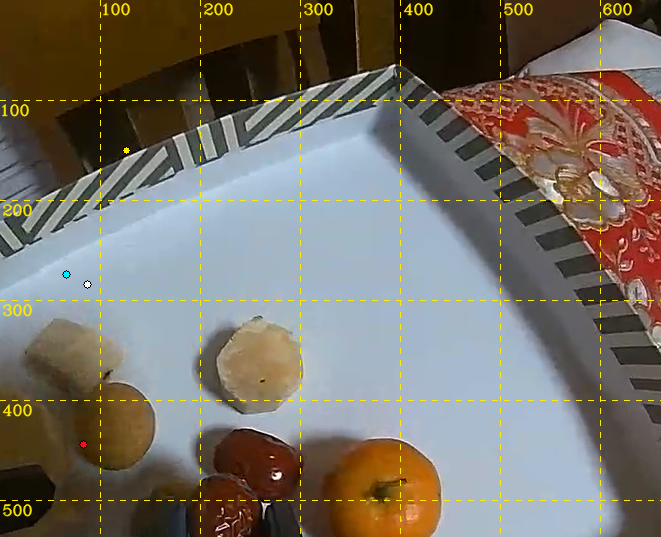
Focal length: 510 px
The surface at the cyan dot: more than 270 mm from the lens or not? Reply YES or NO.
NO

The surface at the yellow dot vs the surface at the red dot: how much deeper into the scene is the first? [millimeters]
527

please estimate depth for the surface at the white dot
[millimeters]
192

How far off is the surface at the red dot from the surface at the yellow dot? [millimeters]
609

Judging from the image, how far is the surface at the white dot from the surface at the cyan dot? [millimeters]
14

